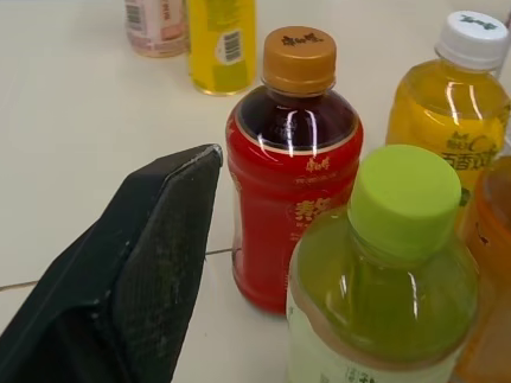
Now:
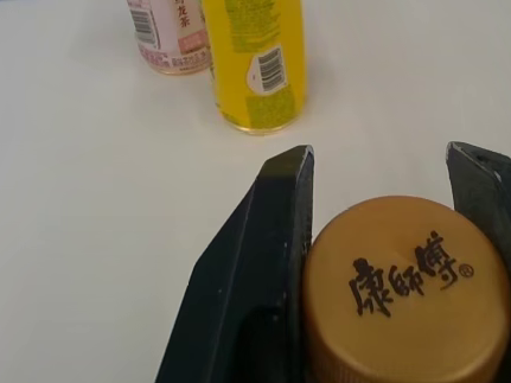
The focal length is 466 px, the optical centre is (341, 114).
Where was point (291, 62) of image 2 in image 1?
[246, 43]
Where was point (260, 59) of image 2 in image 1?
[225, 37]
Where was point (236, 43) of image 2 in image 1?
[209, 24]
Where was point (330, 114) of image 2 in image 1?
hidden
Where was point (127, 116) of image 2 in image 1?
[118, 82]
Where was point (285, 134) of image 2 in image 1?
[237, 97]
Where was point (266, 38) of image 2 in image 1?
[230, 22]
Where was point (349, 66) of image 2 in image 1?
hidden
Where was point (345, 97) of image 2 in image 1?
hidden
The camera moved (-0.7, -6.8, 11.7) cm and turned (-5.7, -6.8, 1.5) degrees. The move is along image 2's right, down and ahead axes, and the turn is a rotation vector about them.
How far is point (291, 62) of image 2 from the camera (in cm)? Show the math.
Match in image 1: (246, 43)
Lens distortion: small
With the camera's turn undone = (246, 43) rotated by (5.7, 6.8, -1.5) degrees = (299, -2)
Disparity in y = -2 - 62 = -64 px
Pixels from centre = -2 - 114 = -116 px
Depth = (focal length × move down - pixels from centre × move ahead) / disparity = (466 × (-6.8) - (-116) × 11.7) / (-64) = (-3168.8 - (-1357.2)) / (-64) = -1811.6 / (-64) = 28.3 cm
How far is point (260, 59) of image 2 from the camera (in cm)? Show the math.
Match in image 1: (225, 37)
Lens distortion: small
With the camera's turn undone = (225, 37) rotated by (5.7, 6.8, -1.5) degrees = (278, -7)
Disparity in y = -7 - 59 = -66 px
Pixels from centre = -7 - 114 = -121 px
Depth = (focal length × move down - pixels from centre × move ahead) / disparity = (466 × (-6.8) - (-121) × 11.7) / (-66) = (-3168.8 - (-1415.7)) / (-66) = -1753.1 / (-66) = 26.6 cm
